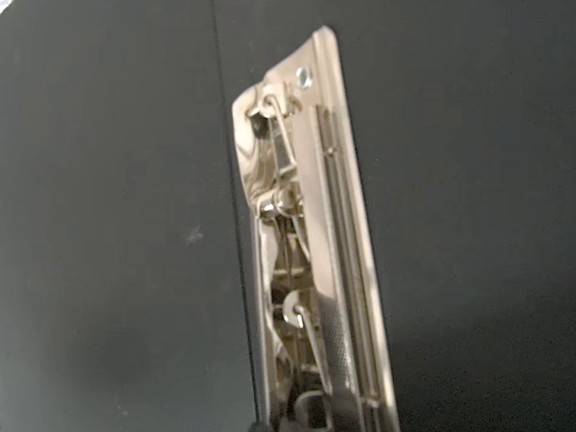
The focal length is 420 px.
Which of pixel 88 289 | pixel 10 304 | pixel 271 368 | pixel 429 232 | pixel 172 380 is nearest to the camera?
pixel 429 232

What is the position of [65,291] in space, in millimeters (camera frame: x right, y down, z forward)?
(-97, 31, 178)

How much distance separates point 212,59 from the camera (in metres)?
0.119

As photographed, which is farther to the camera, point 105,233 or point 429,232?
point 105,233

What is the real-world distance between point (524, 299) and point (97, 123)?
0.147 meters

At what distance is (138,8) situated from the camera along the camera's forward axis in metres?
0.138

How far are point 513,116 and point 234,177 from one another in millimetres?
69

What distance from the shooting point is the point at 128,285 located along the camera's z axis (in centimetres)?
15.0

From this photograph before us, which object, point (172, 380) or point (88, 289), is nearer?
point (172, 380)

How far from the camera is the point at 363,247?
0.314 ft

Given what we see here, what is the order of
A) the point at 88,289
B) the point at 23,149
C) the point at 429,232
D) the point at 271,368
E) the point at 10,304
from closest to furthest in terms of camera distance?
the point at 429,232
the point at 271,368
the point at 88,289
the point at 23,149
the point at 10,304

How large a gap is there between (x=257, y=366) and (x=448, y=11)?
93 mm

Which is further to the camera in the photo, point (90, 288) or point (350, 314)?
point (90, 288)

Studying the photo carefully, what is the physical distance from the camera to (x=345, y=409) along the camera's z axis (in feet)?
0.326

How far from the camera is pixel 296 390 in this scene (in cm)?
10.6

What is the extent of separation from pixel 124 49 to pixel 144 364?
0.105 m

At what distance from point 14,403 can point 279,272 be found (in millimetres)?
196

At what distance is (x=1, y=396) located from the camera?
0.744ft

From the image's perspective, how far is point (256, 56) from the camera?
11.0 cm

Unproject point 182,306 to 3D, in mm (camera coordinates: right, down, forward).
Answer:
(-35, 27, 134)

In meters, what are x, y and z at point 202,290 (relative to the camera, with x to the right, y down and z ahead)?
(-0.027, 0.021, 0.129)

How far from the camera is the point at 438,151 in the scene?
0.085 metres
